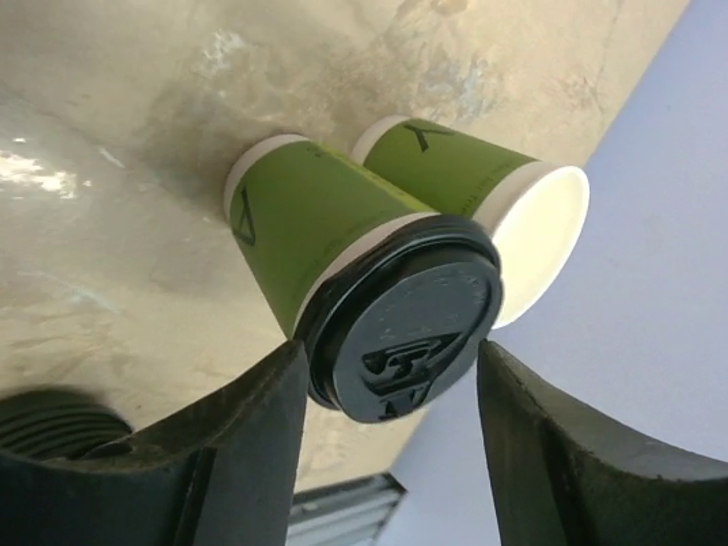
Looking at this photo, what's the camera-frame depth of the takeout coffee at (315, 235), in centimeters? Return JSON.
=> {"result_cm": 19.0}
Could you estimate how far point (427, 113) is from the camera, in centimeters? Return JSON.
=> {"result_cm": 32.2}
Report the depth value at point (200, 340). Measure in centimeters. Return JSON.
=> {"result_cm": 29.7}
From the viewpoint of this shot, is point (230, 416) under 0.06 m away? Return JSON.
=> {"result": false}
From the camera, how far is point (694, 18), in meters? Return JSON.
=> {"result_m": 0.520}
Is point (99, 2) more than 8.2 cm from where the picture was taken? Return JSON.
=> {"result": true}
